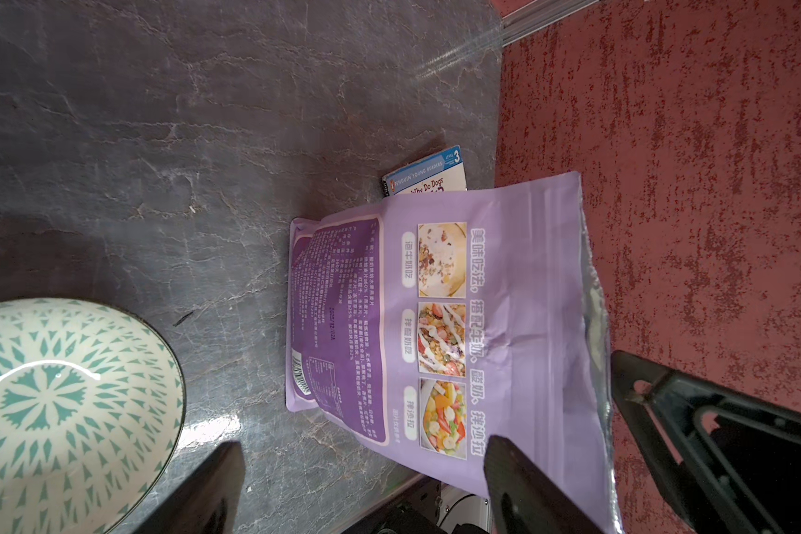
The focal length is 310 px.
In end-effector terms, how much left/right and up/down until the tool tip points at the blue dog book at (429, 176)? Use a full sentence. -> To aim the arm at the blue dog book at (429, 176), jog it 86mm right and 12mm up.
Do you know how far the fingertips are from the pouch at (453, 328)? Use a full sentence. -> The Euclidean distance from the gripper fingertips to the pouch at (453, 328) is 96mm.
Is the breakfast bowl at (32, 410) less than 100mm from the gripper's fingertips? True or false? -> false
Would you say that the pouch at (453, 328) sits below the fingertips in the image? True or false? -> False.
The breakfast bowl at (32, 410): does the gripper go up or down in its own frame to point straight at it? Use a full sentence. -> To aim directly at the breakfast bowl at (32, 410), the end effector must shift, in its own frame, down.
